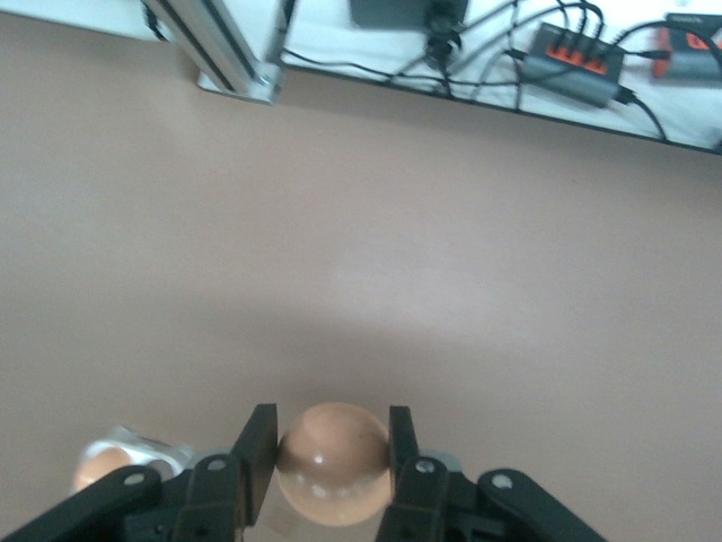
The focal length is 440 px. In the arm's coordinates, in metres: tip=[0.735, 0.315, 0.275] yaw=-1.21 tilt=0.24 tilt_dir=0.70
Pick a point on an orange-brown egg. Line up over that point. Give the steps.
Orange-brown egg: at (334, 464)
Where the gripper would land: (335, 431)
Offset right in the image: about 0.003 m
Offset up in the image: about -0.006 m
Image right, in the arm's axes = (cos(yaw), sin(yaw)) = (cos(-1.21), sin(-1.21)) = (0.353, -0.936)
Image up, in the arm's axes = (-sin(yaw), cos(yaw)) = (0.936, 0.353)
Move = offset right * image right + offset up * image up = 0.003 * (0.353, -0.936) + (-0.006) * (0.936, 0.353) = (-0.005, -0.005) m
Goal = tip + move = (0.735, 0.315) + (-0.005, -0.005) = (0.730, 0.310) m
Distance to move = sqrt((-0.005)^2 + (-0.005)^2) = 0.007 m
Lined up already (within 0.02 m)? 0.007 < 0.02, so yes
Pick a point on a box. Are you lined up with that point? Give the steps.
Box: at (112, 457)
Where the gripper would land: (335, 431)
Offset right in the image: about -0.244 m
Offset up in the image: about -0.084 m
Image right, in the arm's axes = (cos(yaw), sin(yaw)) = (cos(-1.21), sin(-1.21)) = (0.353, -0.936)
Image up, in the arm's axes = (-sin(yaw), cos(yaw)) = (0.936, 0.353)
Move = offset right * image right + offset up * image up = -0.244 * (0.353, -0.936) + (-0.084) * (0.936, 0.353) = (-0.165, 0.199) m
Goal = tip + move = (0.735, 0.315) + (-0.165, 0.199) = (0.570, 0.514) m
Distance to move = sqrt((-0.165)^2 + 0.199^2) = 0.259 m
Lined up (within 0.02 m)? 0.259 >= 0.02, so no
